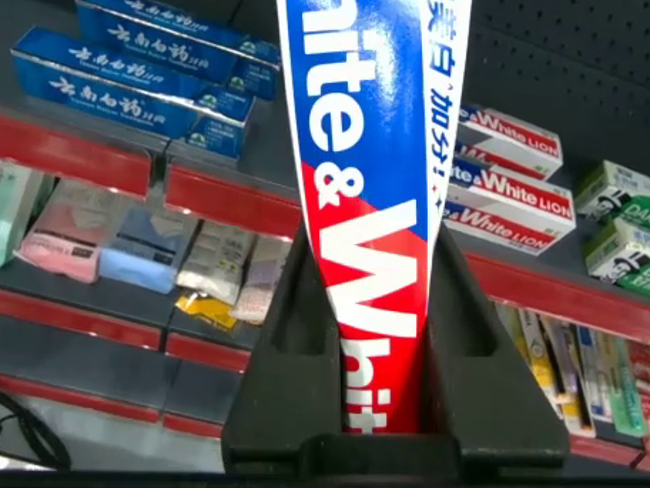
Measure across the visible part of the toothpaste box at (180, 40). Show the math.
Physical size ≈ 18.2 cm
Edge pixels: (77, 4), (276, 74)
Size in the image = √((276 − 77)² + (74 − 4)²) = 211 px
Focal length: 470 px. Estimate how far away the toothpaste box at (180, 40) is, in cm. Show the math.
Depth = focal length × physical size / size in the image = 470 × 18.2 / 211 = 40.5 cm
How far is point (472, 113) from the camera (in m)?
0.449
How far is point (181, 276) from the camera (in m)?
0.747
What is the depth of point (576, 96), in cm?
61.9
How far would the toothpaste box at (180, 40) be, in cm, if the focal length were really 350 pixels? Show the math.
Depth = focal length × physical size / size in the image = 350 × 18.2 / 211 = 30.2 cm
